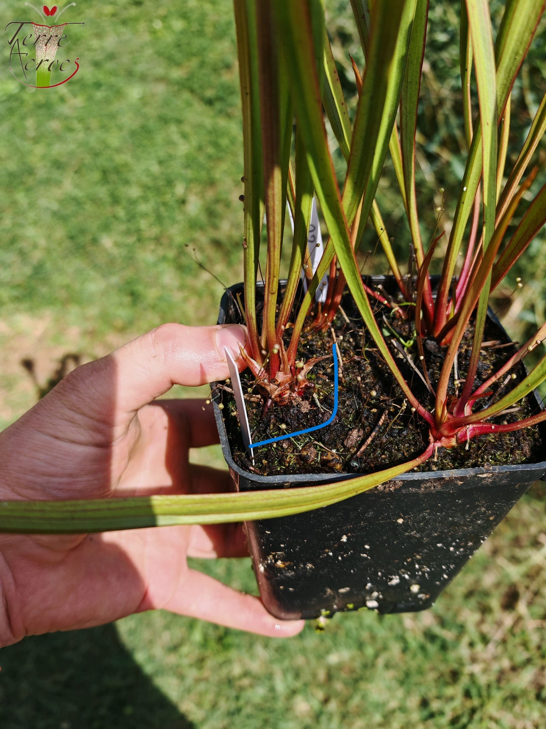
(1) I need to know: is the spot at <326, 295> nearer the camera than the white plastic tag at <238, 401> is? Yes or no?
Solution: no
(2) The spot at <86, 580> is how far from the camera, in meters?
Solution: Estimated at 0.337 meters.
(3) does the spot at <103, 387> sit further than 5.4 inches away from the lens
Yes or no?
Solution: yes
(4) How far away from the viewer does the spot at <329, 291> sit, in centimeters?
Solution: Depth: 27.6 centimeters.
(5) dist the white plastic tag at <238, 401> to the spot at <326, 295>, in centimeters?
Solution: approx 7.8 centimeters
